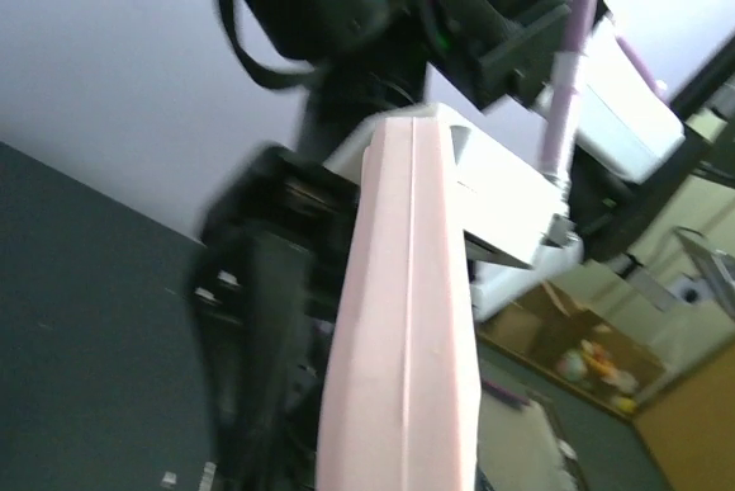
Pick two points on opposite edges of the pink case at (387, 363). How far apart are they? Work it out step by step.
Actual size ~ 2.0 cm
Edges: (329, 364), (476, 362)
Size in pixels = sqrt((476 - 329)**2 + (364 - 362)**2) = 147 px
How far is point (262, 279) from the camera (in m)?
0.148
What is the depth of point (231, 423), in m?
0.159
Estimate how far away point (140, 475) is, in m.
0.385
